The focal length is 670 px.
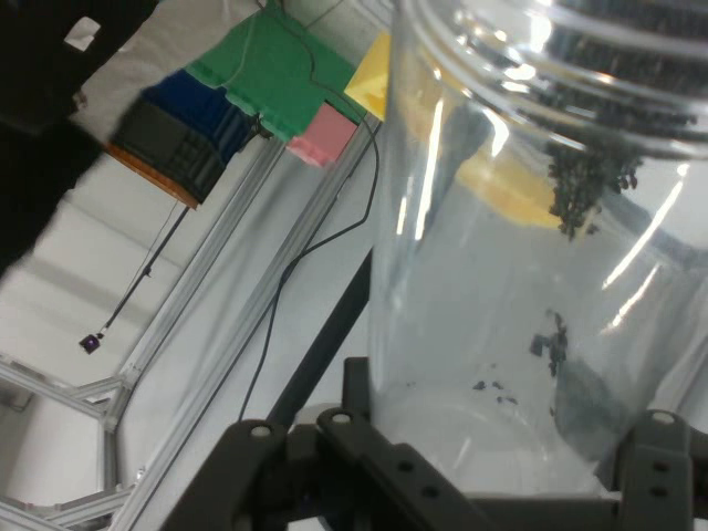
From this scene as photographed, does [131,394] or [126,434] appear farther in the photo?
[131,394]

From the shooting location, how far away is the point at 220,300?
2705 mm

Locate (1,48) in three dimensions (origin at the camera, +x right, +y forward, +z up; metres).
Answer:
(-0.502, 0.959, 0.309)

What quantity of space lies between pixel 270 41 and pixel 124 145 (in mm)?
721

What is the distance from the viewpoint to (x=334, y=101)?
89.71 inches

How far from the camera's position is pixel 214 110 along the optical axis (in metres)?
2.602

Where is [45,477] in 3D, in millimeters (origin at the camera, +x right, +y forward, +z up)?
(-1594, 3489, -1098)

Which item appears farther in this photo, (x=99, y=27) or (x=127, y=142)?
(x=127, y=142)

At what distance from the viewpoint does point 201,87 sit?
2588 millimetres

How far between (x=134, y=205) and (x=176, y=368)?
4.182ft

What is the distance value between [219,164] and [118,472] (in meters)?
1.340

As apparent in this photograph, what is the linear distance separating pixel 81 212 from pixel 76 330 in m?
0.659

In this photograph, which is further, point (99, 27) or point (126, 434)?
point (126, 434)

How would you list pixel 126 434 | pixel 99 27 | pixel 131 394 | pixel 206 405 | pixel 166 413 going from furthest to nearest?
1. pixel 131 394
2. pixel 126 434
3. pixel 166 413
4. pixel 206 405
5. pixel 99 27

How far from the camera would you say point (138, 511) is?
2254 mm

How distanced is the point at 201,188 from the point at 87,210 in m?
1.320

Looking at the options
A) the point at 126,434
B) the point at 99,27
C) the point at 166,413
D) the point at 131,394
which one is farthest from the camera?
the point at 131,394

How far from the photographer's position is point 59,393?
11.877 ft

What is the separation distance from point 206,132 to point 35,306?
1788 mm

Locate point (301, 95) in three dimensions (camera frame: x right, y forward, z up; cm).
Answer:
(-17.5, 221.5, 56.1)

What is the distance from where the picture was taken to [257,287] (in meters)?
2.302

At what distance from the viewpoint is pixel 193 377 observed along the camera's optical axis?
2462 millimetres

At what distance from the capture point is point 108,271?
3.735m
